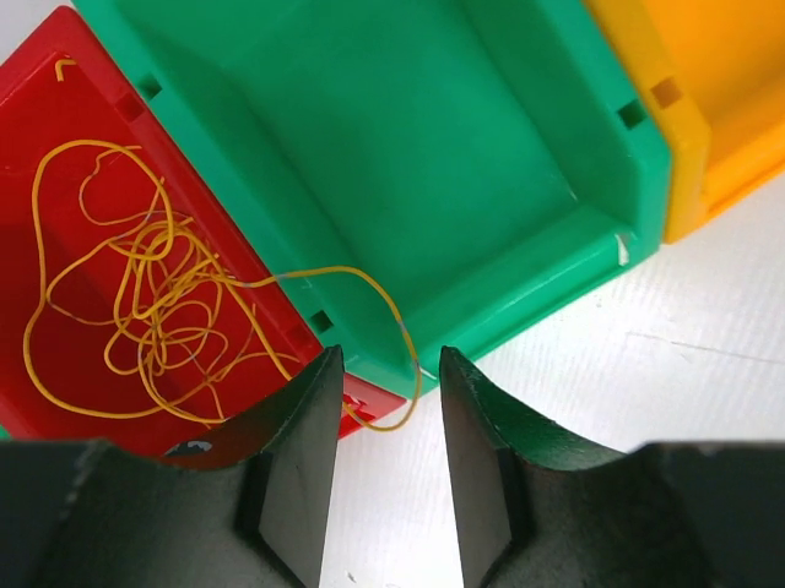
1. In the picture, is the green tray at 464,150 further left or further right than the red tray at 47,113?
Options: right | left
right
2. To widen the gripper's gap from the yellow bin at 704,60, is a move to the left or to the right needed?
Options: left | right
left
3. Vertically in the image, from the green tray at 464,150 to the yellow bin at 704,60: up or down?
Options: up | down
up
